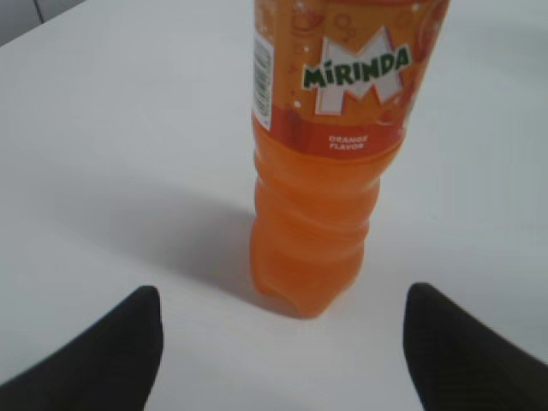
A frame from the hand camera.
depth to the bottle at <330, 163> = 0.151 metres.
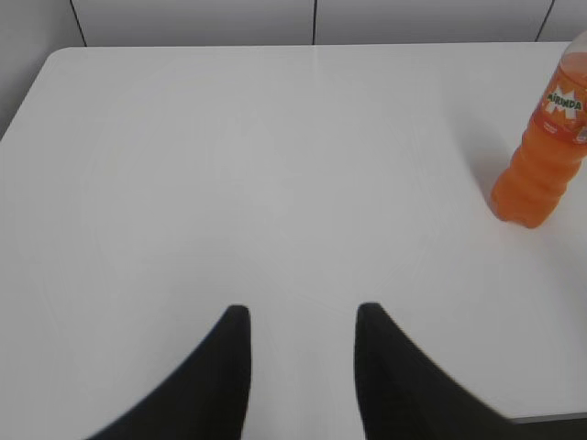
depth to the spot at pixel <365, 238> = 0.454 metres.
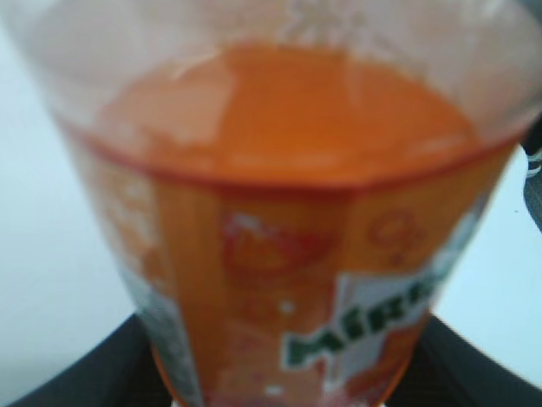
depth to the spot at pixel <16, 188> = 0.233 metres.
